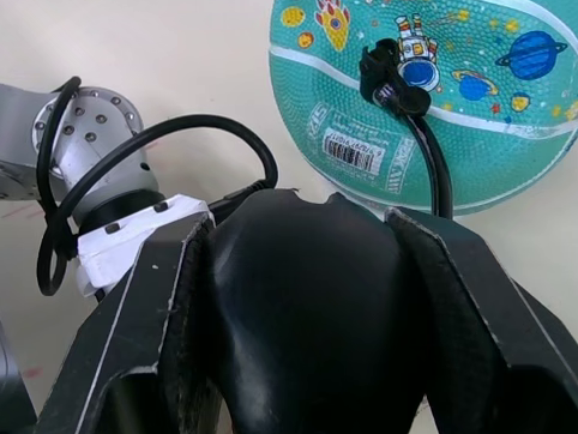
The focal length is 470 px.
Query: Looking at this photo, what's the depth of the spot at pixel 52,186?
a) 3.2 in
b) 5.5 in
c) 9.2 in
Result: c
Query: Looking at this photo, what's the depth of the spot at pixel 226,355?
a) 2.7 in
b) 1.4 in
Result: a
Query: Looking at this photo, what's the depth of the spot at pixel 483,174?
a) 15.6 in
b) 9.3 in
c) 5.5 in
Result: b
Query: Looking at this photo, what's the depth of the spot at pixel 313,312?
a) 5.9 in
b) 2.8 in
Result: b
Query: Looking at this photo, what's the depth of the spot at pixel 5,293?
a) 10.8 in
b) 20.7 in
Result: a
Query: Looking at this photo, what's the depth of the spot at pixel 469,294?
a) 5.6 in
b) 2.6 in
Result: b
